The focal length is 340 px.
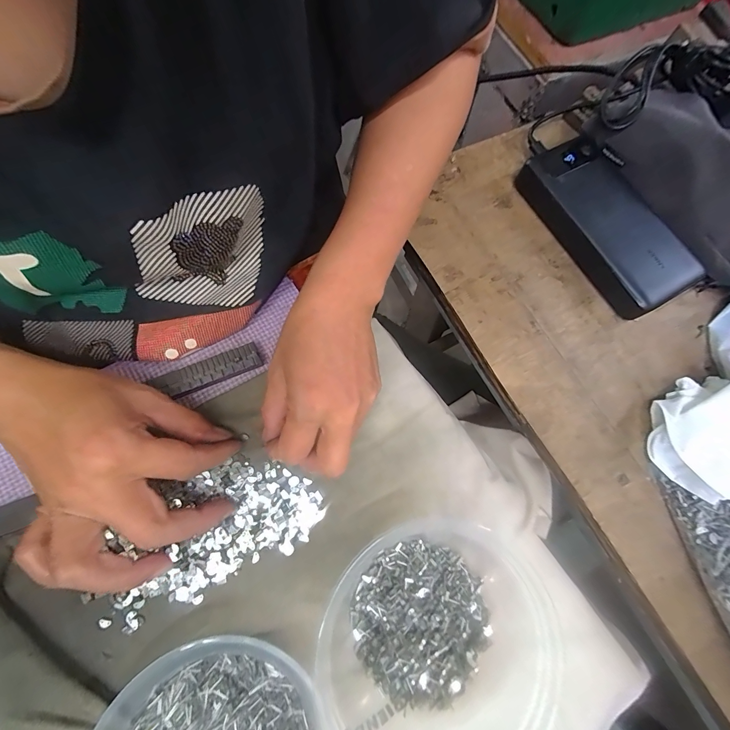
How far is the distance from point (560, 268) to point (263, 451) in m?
0.279

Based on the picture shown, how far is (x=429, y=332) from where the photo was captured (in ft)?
1.557

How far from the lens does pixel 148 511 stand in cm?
18.4

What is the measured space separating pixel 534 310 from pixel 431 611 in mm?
228

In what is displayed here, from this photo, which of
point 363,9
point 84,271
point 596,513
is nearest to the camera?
point 363,9

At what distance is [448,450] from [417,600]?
0.331 feet

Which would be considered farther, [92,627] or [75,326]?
[75,326]

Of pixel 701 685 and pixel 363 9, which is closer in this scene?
pixel 363 9

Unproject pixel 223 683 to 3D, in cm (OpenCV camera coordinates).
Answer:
(-7.9, 17.7, 19.2)

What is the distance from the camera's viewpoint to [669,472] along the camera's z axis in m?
0.234

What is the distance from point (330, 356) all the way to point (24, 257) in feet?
0.558

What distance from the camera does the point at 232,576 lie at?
0.224 meters

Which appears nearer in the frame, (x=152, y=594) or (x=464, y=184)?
(x=152, y=594)

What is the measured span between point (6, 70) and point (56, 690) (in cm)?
29.4

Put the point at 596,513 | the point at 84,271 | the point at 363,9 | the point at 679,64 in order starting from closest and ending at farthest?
the point at 363,9, the point at 84,271, the point at 596,513, the point at 679,64

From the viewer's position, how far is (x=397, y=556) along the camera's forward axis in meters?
0.237

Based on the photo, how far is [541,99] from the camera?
1.461ft

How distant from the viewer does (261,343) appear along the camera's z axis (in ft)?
0.897

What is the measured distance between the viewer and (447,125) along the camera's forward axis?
24.1 centimetres

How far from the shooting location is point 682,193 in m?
0.280

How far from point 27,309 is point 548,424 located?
1.218ft

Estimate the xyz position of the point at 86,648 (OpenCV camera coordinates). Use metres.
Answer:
(-0.164, 0.167, 0.203)

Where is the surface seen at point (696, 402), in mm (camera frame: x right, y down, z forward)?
(226, 26, 235)
